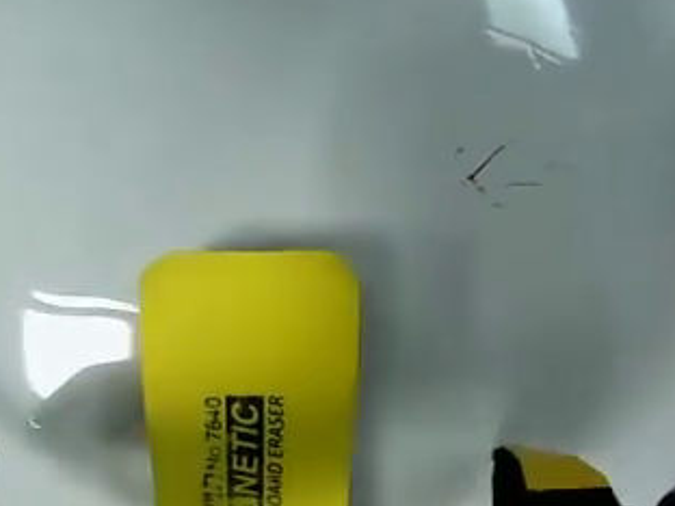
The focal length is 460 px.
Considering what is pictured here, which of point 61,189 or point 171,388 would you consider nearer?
point 171,388

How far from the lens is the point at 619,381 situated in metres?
0.139

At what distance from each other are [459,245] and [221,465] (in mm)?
88

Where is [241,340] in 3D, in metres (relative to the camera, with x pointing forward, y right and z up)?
(0.096, -0.020, -0.019)

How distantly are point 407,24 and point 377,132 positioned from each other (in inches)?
1.57

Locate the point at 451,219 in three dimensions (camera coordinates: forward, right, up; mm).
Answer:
(131, 34, 10)

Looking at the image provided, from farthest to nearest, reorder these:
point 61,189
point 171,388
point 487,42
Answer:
point 487,42 → point 61,189 → point 171,388

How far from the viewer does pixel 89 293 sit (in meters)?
0.116

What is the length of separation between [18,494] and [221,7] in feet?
0.573

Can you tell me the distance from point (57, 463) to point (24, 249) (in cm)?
6.9

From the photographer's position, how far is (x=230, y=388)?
9.5cm

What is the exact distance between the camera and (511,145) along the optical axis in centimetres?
13.5

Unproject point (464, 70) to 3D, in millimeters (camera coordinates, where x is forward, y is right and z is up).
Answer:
(134, 42, 57)

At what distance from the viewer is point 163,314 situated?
94 millimetres

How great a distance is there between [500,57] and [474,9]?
0.062 ft

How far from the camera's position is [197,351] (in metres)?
0.094

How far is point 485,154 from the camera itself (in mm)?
134

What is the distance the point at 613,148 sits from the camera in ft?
0.465

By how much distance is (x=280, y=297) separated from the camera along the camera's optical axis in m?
0.097

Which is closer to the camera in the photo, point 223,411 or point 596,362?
point 223,411

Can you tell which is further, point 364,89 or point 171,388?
point 364,89

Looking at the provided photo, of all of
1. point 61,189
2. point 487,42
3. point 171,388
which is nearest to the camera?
point 171,388

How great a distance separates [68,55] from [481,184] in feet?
0.445
